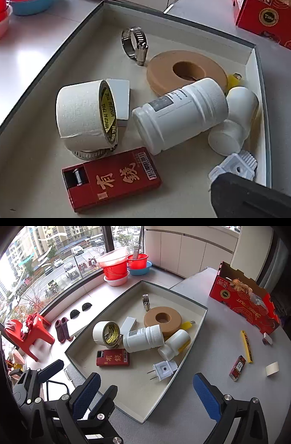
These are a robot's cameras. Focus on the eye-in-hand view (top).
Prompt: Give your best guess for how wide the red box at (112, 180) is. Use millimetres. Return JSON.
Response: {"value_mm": 33}

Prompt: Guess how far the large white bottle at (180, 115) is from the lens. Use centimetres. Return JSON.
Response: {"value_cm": 18.4}

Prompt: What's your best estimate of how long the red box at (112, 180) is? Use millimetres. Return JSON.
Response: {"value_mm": 67}

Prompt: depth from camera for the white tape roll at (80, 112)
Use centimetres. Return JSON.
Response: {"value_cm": 16.5}

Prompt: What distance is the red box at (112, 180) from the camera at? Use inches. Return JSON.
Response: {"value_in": 7.3}

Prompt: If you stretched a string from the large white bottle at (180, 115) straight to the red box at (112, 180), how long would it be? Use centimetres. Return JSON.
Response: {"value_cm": 6.8}

